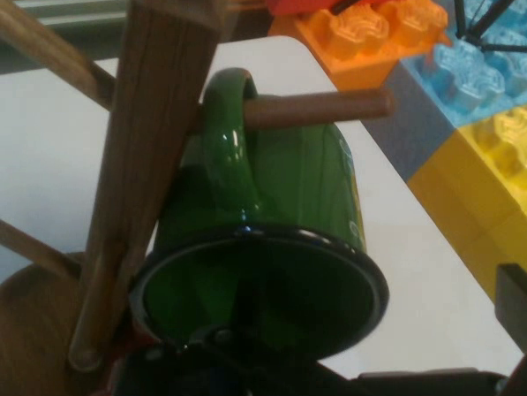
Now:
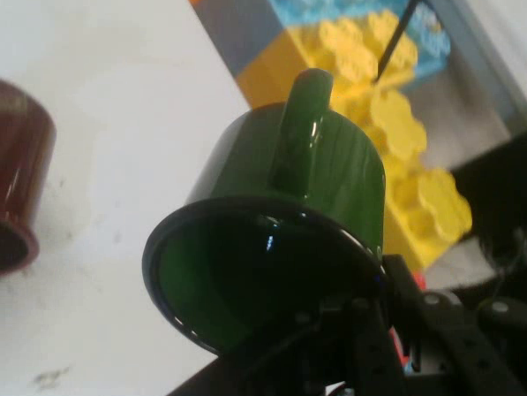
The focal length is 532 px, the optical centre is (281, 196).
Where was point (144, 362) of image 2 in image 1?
out of view
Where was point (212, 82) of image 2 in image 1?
[397, 206]
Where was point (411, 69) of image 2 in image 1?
out of view
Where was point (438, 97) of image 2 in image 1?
out of view
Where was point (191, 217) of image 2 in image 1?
moved
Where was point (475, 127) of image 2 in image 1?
out of view
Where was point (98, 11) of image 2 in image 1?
hidden
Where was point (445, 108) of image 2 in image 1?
out of view
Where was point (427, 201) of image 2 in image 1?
out of view
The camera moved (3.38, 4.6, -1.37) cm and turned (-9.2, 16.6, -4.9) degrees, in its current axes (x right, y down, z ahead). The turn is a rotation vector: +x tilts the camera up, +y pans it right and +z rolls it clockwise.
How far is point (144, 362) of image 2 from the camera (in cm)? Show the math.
Match in image 1: out of view, so can't triangulate
Depth by eye ≈ 40.5 cm
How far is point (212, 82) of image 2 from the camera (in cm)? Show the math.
Match in image 1: (397, 206)
Lens distortion: small
Without the rotation = (397, 206) rotated by (9.2, -16.6, 4.9) degrees = (244, 123)
Disparity in y = 123 - 82 = 41 px
Pixels from centre = 123 - 196 = -73 px
Depth = (focal length · move down - pixels from centre · move ahead) / disparity = (532 · 4.6 - (-73) · (-1.37)) / 41 = (2447.2 - 100.01) / 41 = 2347.19 / 41 = 57.2 cm
